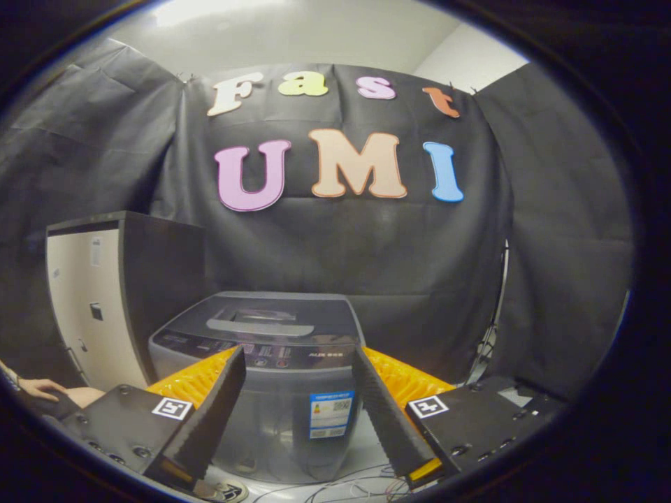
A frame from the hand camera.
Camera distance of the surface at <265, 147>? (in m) 0.733 m
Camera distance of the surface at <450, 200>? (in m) 0.818 m
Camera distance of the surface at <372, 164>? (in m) 0.767 m
